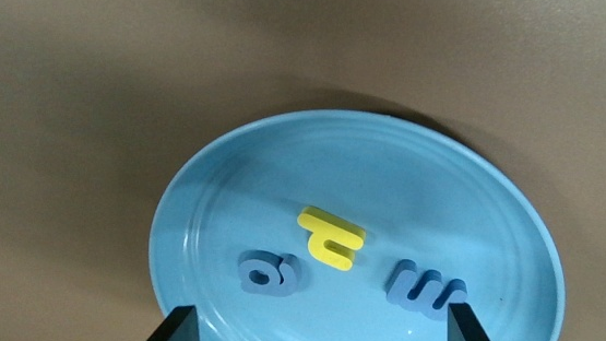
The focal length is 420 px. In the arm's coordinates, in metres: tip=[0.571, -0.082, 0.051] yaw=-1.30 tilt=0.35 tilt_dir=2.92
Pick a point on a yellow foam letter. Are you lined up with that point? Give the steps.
Yellow foam letter: at (335, 238)
Going straight down, the gripper lands at: (342, 245)
Gap right in the picture ~ -0.004 m
Gap up in the picture ~ 0.003 m
Picture right, in the arm's axes = (cos(yaw), sin(yaw)) = (cos(-1.30), sin(-1.30)) = (0.267, -0.964)
Picture up, in the arm's axes = (-sin(yaw), cos(yaw)) = (0.964, 0.267)
Move = gap right * picture right + gap up * picture up = -0.004 * (0.267, -0.964) + 0.003 * (0.964, 0.267) = (0.002, 0.005) m
Target = tip + move = (0.571, -0.082) + (0.002, 0.005) = (0.573, -0.077) m
Length of the move = sqrt(0.002**2 + 0.005**2) = 0.005 m
Lined up (within 0.02 m)? 0.005 < 0.02, so yes
